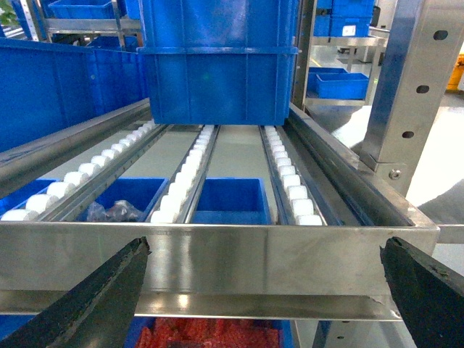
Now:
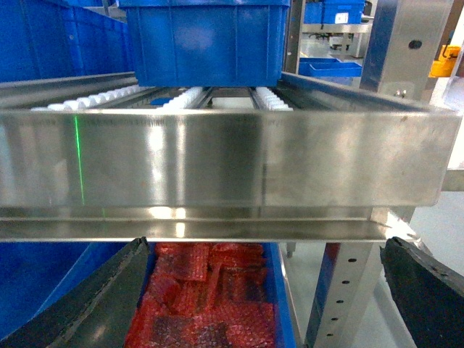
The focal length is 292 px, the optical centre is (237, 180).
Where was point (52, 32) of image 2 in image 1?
[77, 78]
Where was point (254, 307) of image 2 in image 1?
[260, 333]
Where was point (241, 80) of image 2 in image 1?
[251, 119]
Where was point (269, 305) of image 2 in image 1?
[274, 331]
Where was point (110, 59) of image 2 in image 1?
[126, 91]
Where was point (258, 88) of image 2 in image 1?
[267, 128]
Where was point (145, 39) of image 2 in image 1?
[161, 82]
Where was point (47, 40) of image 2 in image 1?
[72, 86]
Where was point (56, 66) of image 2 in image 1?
[79, 108]
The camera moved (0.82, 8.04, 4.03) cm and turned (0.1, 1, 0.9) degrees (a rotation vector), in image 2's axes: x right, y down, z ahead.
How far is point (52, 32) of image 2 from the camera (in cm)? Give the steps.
Same point in image 1: (77, 78)
Lens distortion: small
Without the rotation = (77, 78) rotated by (-0.1, -1, -0.9) degrees = (69, 80)
Disparity in y = 80 - 32 = 48 px
Pixels from centre = 80 - 180 = -100 px
Depth = (focal length * move down - pixels from centre * move ahead) / disparity = (292 * 8.04 - (-100) * 4.03) / 48 = (2347.68 - (-403)) / 48 = 2750.68 / 48 = 57.3 cm
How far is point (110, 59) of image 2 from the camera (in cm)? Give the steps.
Same point in image 1: (126, 91)
Lens distortion: small
Without the rotation = (126, 91) rotated by (-0.1, -1, -0.9) degrees = (119, 93)
Disparity in y = 93 - 59 = 34 px
Pixels from centre = 93 - 180 = -87 px
Depth = (focal length * move down - pixels from centre * move ahead) / disparity = (292 * 8.04 - (-87) * 4.03) / 34 = (2347.68 - (-350.61)) / 34 = 2698.29 / 34 = 79.4 cm
